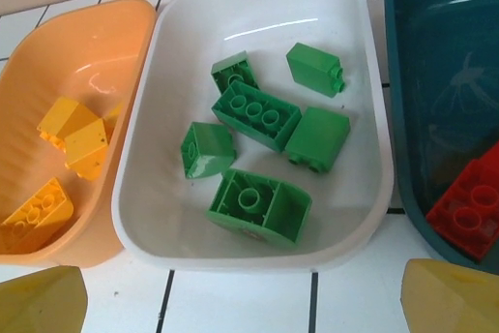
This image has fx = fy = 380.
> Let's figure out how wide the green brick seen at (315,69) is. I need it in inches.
about 1.2 inches
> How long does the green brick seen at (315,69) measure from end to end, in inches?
about 1.7 inches
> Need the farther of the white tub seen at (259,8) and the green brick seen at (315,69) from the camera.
the white tub
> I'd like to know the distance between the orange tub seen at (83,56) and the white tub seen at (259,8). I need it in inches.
about 7.8 inches
